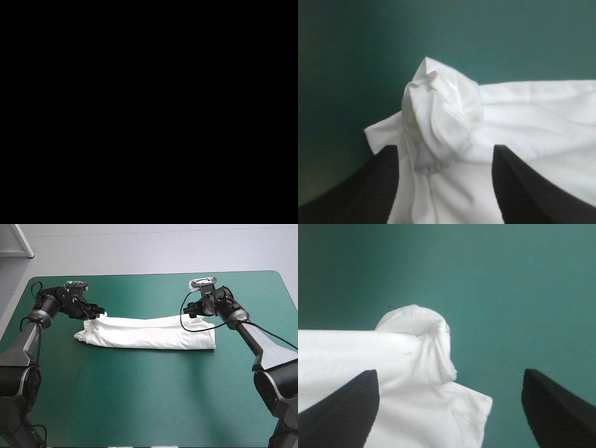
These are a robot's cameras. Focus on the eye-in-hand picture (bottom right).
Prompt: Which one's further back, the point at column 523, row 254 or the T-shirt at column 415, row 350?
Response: The point at column 523, row 254

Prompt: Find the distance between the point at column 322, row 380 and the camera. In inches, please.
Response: About 7.7 inches

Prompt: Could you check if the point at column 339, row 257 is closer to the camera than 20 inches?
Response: Yes

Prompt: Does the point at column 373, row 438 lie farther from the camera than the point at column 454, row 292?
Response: No

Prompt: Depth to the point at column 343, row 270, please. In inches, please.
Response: About 9.3 inches

